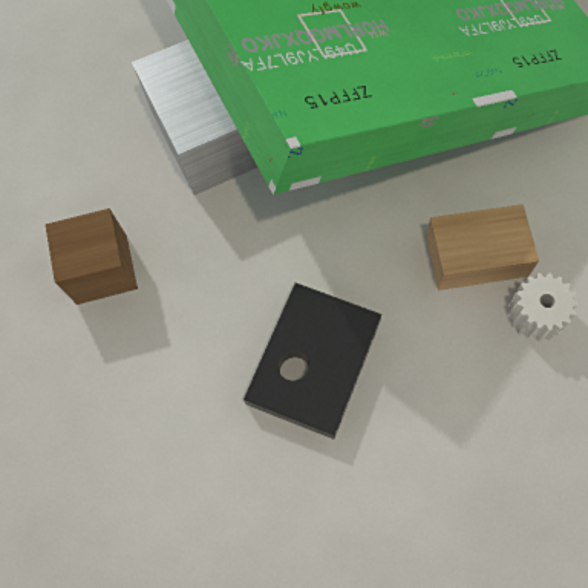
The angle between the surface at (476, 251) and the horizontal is 0 degrees.
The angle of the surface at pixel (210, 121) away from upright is 90 degrees.
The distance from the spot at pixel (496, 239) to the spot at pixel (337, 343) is 9.1 cm.
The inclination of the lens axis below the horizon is 69 degrees.
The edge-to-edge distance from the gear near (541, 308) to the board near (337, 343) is 6.2 cm.
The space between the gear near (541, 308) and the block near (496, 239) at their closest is 0.6 cm.
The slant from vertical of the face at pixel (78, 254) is 90 degrees.
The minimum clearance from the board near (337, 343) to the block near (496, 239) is 3.3 cm.
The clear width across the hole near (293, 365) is 1.4 cm.
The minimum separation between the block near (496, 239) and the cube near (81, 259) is 14.6 cm.
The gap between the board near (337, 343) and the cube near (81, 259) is 7.3 cm.
